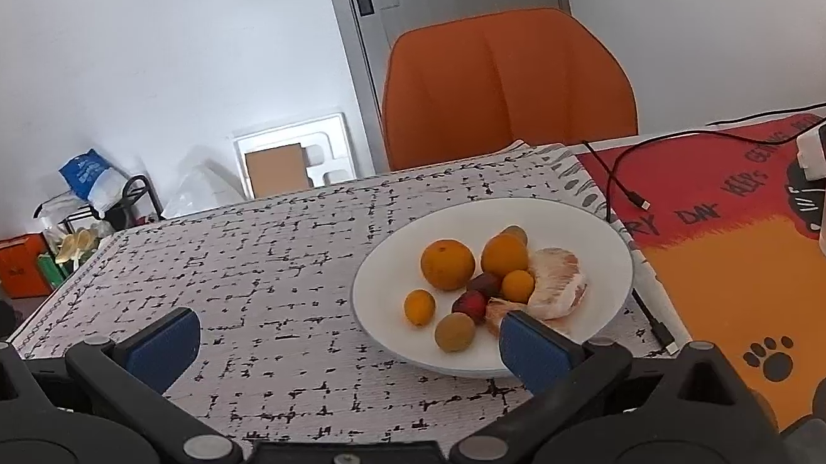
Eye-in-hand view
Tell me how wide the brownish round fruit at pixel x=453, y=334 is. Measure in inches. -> around 1.1 inches
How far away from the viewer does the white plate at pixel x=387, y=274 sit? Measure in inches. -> around 14.5 inches
